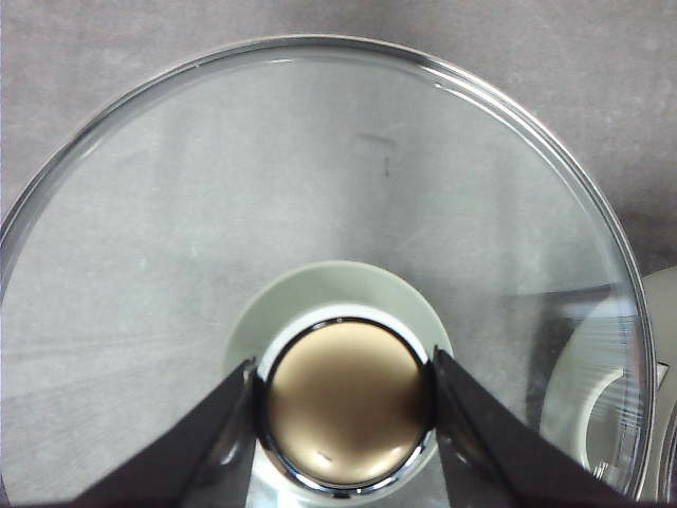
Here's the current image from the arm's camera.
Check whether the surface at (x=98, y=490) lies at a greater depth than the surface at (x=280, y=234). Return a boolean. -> False
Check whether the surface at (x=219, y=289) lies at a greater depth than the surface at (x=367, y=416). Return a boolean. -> True
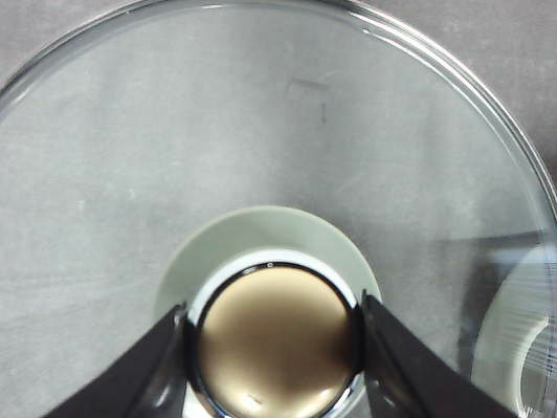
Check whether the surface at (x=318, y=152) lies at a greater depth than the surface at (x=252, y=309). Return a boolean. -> True
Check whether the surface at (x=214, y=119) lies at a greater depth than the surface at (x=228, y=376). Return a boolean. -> True
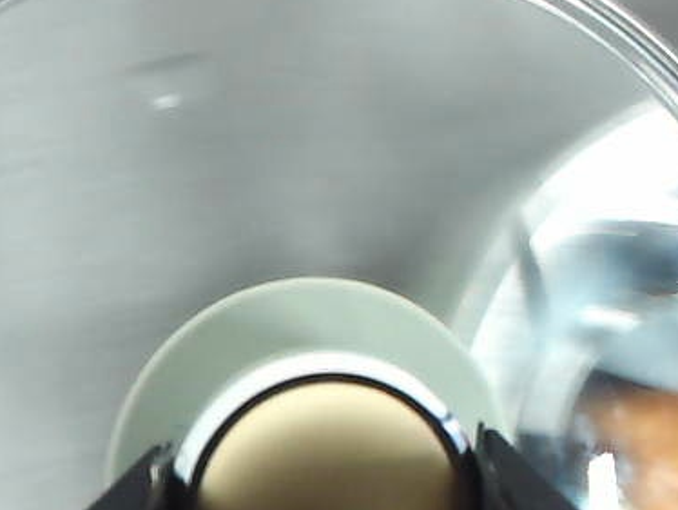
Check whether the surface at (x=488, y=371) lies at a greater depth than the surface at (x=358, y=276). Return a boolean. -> False
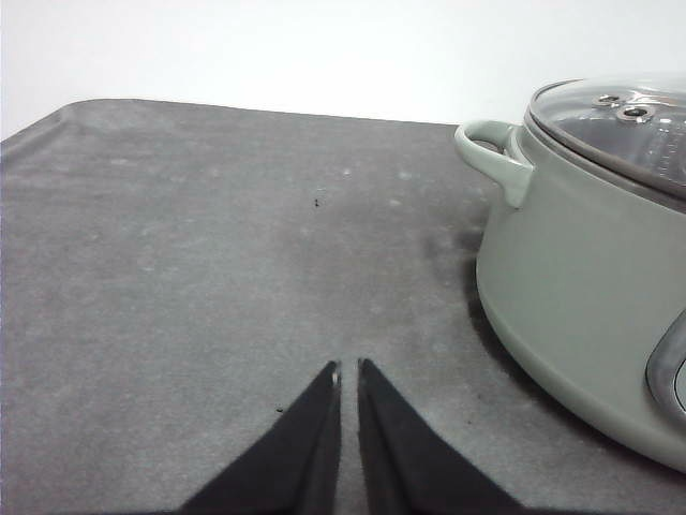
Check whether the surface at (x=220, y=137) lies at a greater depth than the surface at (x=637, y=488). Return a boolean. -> True
